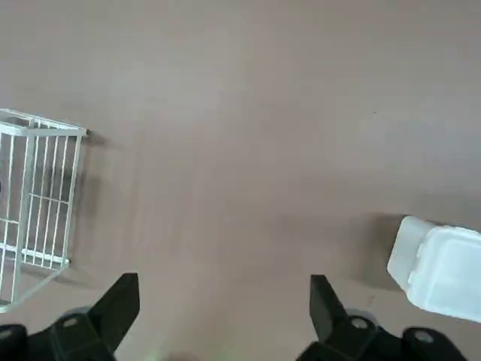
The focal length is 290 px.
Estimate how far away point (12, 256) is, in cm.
65.1
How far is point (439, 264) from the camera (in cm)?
48.1
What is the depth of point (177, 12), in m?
0.549
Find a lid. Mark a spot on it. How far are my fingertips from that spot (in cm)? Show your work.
Where the fingertips would meet: at (226, 279), depth ≈ 15.6 cm
Lid: at (445, 278), depth ≈ 48.3 cm
Forward = object depth − fingertip depth = 48.3 − 15.6 = 32.7 cm
Right of the fingertips ≈ 34.8 cm
Down from the fingertips ≈ 10.6 cm
Distance = √(forward² + right² + down²) = √(32.7² + 34.8² + 10.6²) = 48.9 cm
